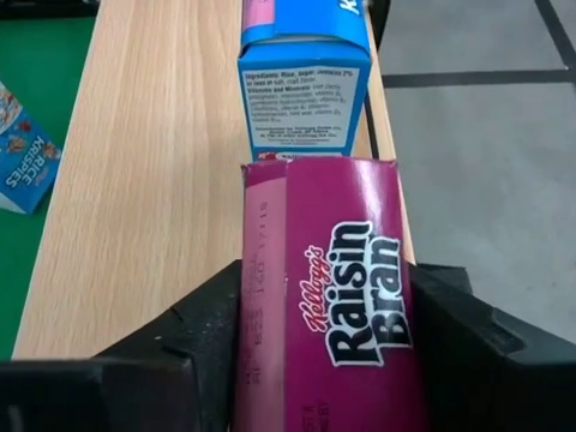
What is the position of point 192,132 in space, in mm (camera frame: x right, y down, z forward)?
(-63, -55, 258)

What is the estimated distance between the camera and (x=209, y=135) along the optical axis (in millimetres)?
257

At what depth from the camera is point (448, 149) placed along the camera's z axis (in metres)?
1.370

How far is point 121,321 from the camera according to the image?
0.207 m

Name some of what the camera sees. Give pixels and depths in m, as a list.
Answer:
- pink Raisin Bran box (323, 301): 0.079 m
- blue box (304, 84): 0.125 m

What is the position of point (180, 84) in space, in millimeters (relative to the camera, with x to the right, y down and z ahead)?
(-76, -94, 276)

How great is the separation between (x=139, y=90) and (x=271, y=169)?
8.80 inches

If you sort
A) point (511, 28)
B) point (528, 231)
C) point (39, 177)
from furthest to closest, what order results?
point (511, 28) > point (528, 231) > point (39, 177)

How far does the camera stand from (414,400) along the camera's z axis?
0.077 meters

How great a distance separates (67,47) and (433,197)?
111.5 centimetres

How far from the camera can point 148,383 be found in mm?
46

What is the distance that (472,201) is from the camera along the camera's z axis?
4.210 ft

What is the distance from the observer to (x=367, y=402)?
0.073m

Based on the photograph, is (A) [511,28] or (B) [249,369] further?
(A) [511,28]

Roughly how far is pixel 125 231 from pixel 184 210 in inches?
1.41

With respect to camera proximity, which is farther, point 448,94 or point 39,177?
point 448,94

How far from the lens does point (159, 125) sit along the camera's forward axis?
261mm

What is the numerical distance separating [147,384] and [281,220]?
0.047m
